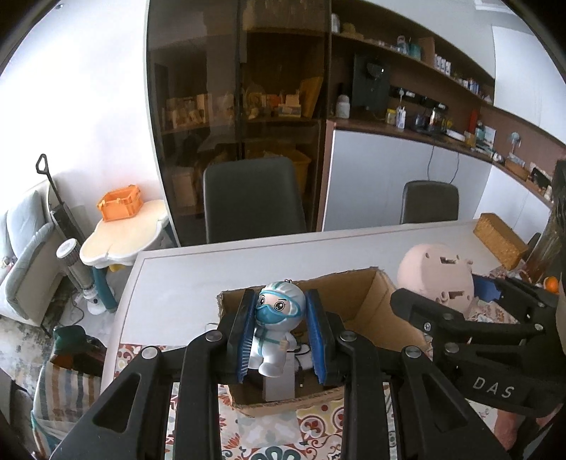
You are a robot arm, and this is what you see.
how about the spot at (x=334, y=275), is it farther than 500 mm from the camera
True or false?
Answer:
false
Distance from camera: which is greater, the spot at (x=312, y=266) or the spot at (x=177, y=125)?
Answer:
spot at (x=177, y=125)
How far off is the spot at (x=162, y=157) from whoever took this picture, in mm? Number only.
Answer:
919
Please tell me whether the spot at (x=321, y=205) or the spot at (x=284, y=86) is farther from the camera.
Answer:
spot at (x=321, y=205)
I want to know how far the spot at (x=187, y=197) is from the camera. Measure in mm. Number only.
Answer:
1141
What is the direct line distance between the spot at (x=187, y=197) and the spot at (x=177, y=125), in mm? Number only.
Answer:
422
